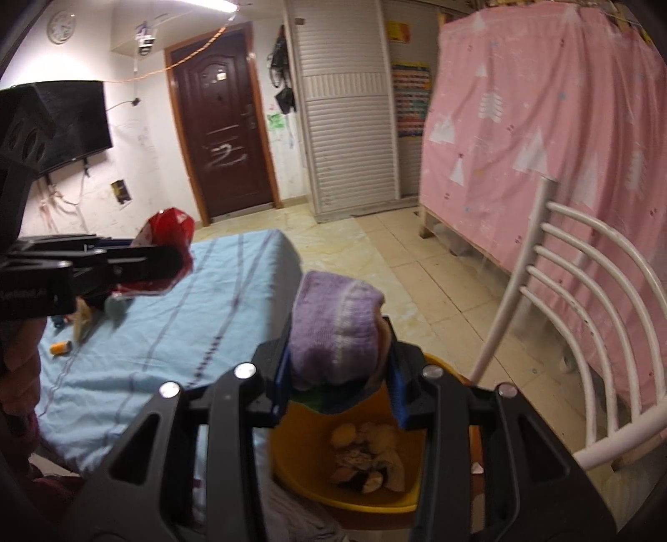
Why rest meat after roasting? Resting lets the juices settle back into the meat so fewer run out when it is cut.
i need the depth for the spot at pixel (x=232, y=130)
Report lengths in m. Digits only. 2.1
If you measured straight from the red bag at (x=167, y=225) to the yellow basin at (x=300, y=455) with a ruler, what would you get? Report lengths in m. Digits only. 0.3
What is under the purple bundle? A yellow basin with some soft, pale items inside is under the purple bundle.
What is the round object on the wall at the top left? A wall clock
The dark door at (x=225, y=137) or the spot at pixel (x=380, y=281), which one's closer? spot at pixel (x=380, y=281)
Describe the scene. A room with a tiled floor is seen from behind a black gripper holding a soft purple bundle. A surface covered in light blue fabric is on the left, and a pink curtain with white tree shapes hangs on the right. A dark door and white slatted panels are at the back.
